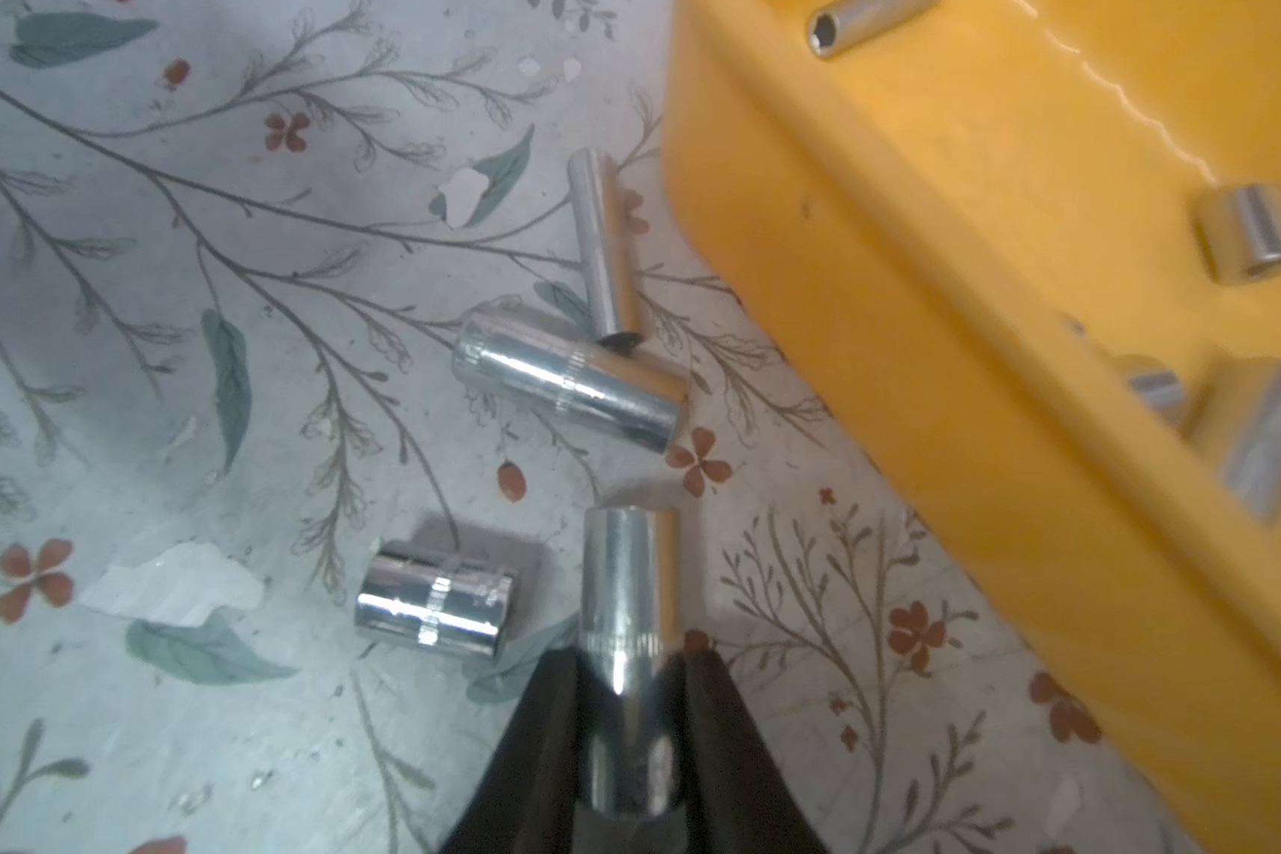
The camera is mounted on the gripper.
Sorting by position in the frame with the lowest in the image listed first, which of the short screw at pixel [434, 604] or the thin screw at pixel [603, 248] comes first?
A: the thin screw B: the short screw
B
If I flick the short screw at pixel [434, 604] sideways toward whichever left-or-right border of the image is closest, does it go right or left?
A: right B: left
B
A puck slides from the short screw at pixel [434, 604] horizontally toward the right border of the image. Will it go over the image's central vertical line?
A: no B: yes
B
